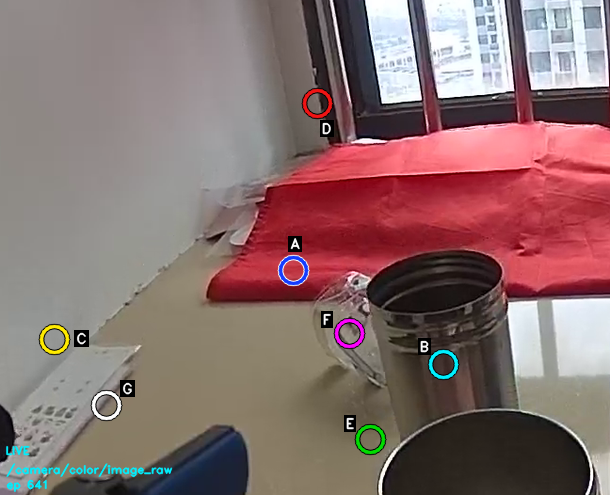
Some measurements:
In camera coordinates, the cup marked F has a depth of 49.0 centimetres.
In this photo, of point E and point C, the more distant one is point C.
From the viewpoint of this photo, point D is 113.7 centimetres away.
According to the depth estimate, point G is 57.5 centimetres from the camera.
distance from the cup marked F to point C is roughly 33.0 centimetres
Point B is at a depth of 30.2 centimetres.
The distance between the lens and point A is 70.8 centimetres.
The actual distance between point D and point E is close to 77.4 centimetres.
